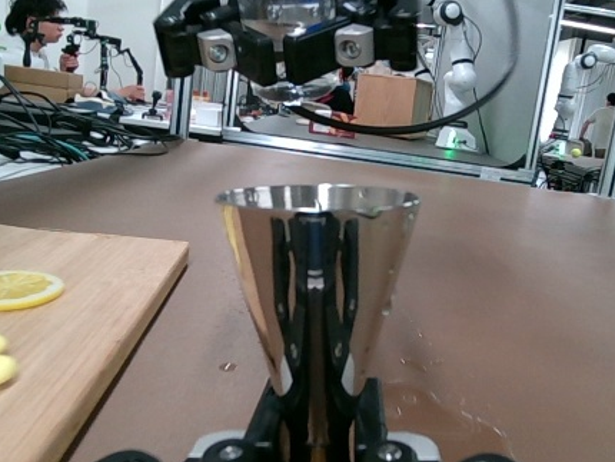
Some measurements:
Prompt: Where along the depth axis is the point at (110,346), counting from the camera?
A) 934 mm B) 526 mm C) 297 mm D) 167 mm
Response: C

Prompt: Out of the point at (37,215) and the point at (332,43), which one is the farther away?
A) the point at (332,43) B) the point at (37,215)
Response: B

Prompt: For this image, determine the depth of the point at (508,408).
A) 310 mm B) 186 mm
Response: A

